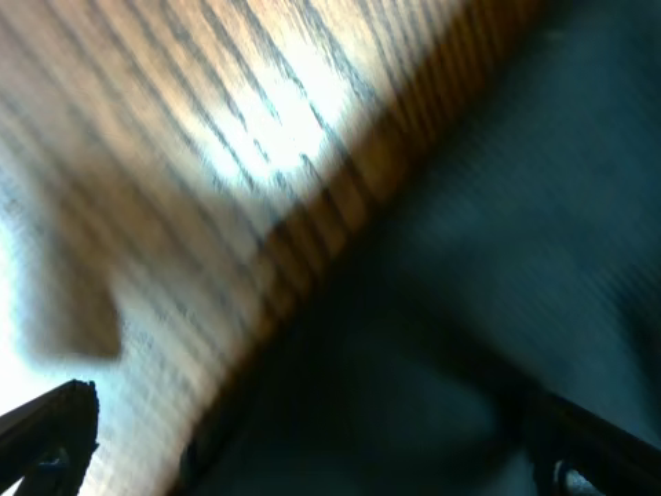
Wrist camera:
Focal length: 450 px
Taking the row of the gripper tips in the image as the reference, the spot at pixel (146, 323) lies above it.
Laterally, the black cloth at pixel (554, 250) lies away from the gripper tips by 2.3 inches to the right.
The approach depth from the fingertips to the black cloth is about 0.9 inches.
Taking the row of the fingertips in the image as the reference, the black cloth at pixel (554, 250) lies above it.
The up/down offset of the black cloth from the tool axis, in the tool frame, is 1.0 inches up.
